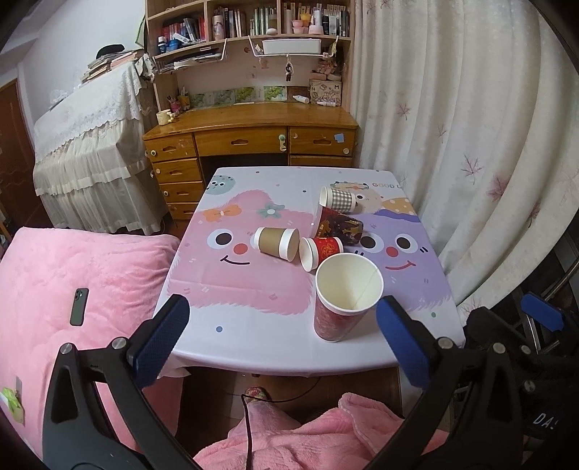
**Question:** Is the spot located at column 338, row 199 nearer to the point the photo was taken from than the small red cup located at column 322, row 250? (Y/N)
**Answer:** N.

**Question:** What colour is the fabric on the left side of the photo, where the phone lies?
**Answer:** Pink

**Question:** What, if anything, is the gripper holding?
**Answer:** Nothing

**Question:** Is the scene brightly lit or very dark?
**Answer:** Brightly lit

